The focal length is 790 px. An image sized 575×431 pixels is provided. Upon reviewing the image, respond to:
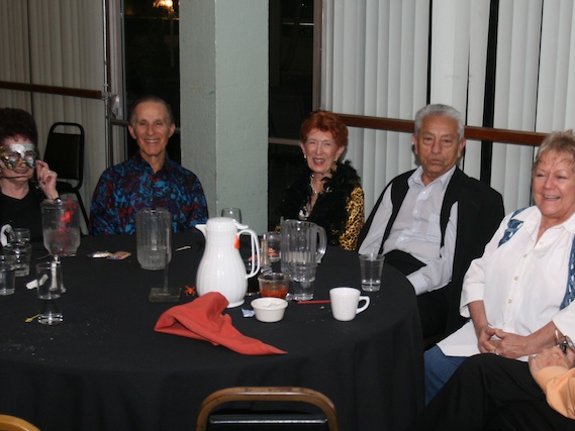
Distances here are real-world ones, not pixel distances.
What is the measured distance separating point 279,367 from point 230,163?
95.4 inches

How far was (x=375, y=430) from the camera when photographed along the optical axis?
2.21 metres

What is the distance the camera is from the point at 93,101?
6748 millimetres

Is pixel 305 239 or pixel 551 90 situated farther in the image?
pixel 551 90

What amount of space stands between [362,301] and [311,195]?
155 centimetres

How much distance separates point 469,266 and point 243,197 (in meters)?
1.60

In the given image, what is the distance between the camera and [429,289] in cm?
344

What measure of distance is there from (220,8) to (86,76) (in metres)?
2.93

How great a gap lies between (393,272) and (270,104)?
3.10 m

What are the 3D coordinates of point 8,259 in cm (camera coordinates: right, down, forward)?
(-89, 14, 261)

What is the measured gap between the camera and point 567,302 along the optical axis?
8.74 feet

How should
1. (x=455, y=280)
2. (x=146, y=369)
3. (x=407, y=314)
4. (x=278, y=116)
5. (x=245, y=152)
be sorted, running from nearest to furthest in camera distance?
(x=146, y=369)
(x=407, y=314)
(x=455, y=280)
(x=245, y=152)
(x=278, y=116)

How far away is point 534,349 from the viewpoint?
2656 millimetres

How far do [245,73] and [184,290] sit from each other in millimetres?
2019

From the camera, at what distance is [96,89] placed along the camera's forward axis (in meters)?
6.67

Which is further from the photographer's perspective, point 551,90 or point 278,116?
point 278,116

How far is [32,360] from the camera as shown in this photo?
2001 mm

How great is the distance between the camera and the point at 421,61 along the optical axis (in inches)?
177

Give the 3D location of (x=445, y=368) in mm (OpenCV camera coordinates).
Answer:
(571, 557, 2815)

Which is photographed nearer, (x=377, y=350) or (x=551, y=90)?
(x=377, y=350)

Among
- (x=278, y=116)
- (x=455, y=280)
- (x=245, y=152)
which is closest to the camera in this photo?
(x=455, y=280)

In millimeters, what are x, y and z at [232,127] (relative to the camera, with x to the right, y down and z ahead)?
(-292, -474, 4306)

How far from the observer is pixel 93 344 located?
2.11 meters
